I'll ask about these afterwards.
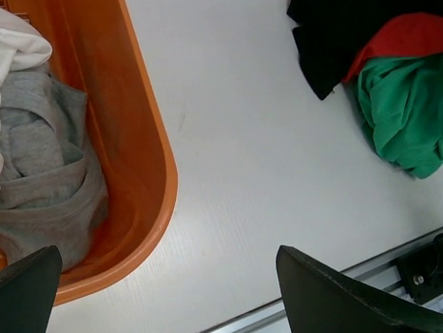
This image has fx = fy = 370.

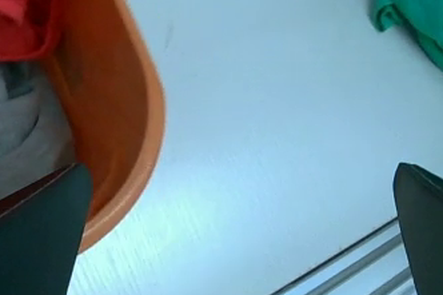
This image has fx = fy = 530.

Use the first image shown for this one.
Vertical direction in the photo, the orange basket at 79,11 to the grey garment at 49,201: down.
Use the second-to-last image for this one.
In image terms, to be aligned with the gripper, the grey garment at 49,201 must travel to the right.
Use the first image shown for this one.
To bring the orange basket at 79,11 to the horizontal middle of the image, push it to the right.
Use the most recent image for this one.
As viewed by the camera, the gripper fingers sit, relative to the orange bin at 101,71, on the right.
